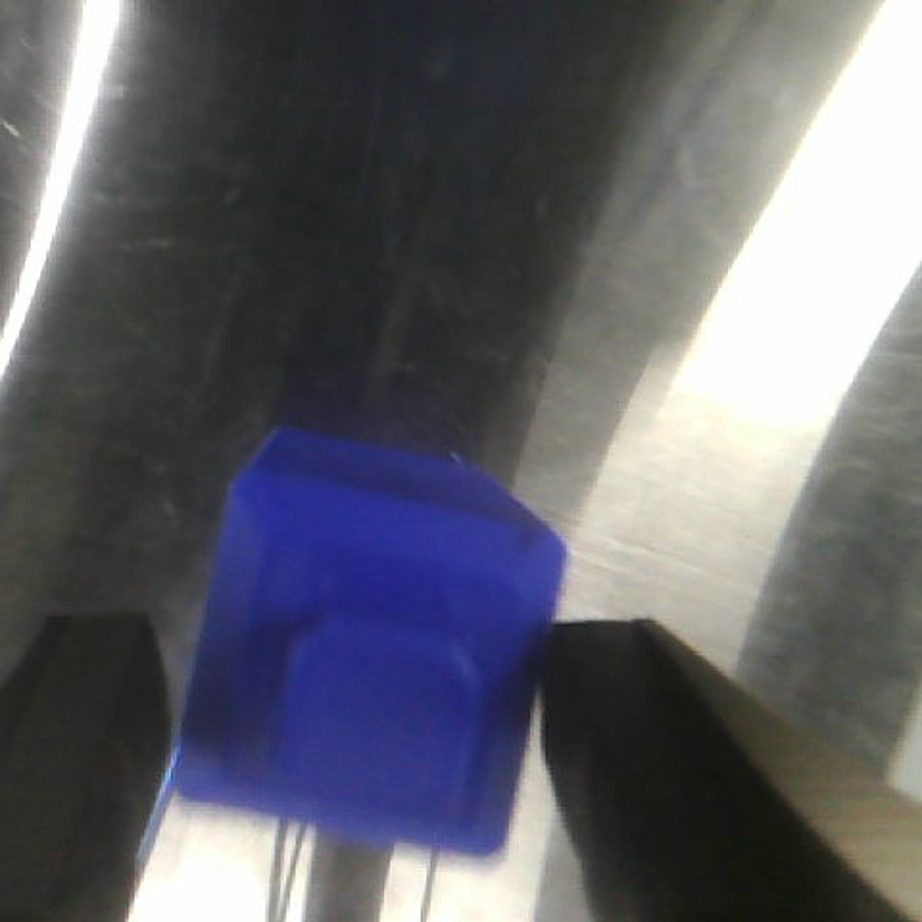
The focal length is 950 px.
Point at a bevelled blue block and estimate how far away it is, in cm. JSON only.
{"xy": [387, 584], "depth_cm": 11.4}
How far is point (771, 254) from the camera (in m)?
0.20
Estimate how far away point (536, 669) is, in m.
0.11
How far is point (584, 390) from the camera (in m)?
0.20
